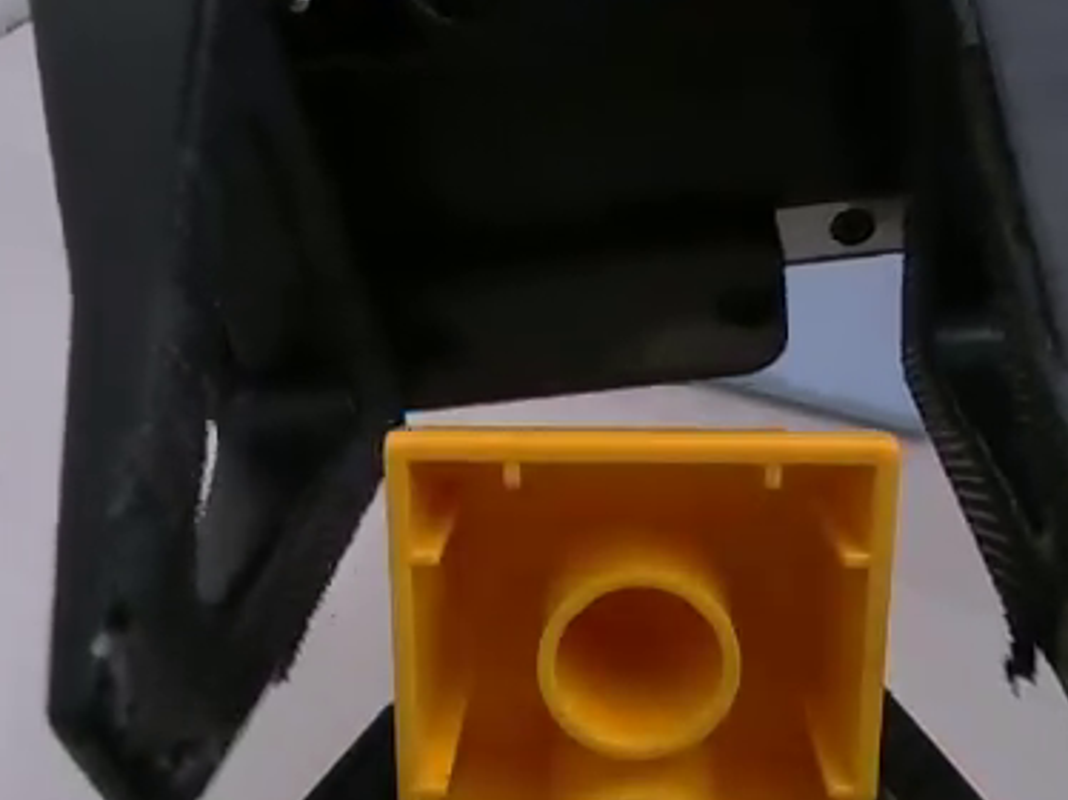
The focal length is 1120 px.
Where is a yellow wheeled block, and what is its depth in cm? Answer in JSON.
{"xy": [641, 612], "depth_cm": 8.0}
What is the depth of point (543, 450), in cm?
7.0
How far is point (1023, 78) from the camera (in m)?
0.086
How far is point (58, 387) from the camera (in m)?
0.416
